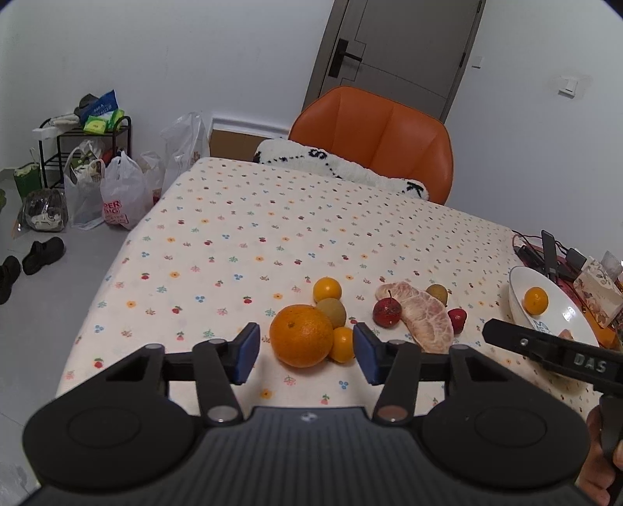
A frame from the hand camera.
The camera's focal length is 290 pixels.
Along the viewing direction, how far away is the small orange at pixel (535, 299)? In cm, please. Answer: about 29.5 cm
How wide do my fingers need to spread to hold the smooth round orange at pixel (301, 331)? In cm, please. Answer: about 4.0 cm
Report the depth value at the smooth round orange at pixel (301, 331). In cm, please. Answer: about 17.2 cm
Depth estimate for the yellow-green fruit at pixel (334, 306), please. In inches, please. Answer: about 8.5 in
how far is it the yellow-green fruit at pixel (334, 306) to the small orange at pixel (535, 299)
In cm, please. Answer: about 29.3 cm
